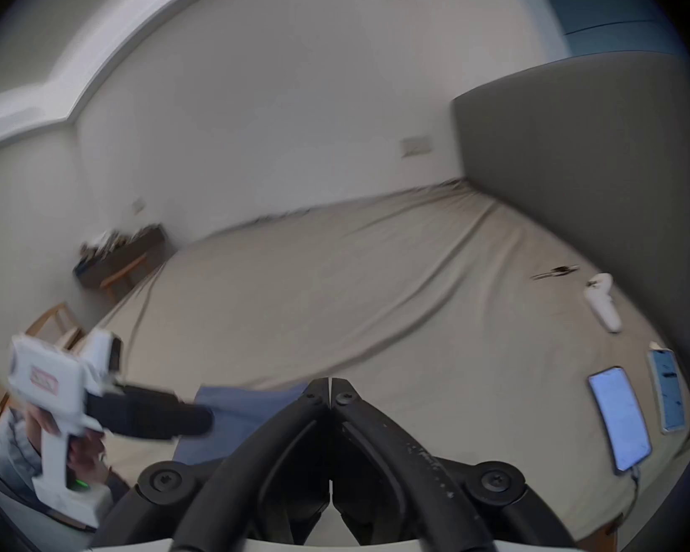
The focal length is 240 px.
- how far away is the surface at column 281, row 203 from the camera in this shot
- 1419 millimetres
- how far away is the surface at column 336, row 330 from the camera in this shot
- 482 millimetres
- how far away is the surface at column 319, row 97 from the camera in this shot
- 1060 millimetres
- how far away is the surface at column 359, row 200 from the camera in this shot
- 1330 millimetres
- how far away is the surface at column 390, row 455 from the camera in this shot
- 55 millimetres
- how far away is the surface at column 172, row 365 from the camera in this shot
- 475 millimetres
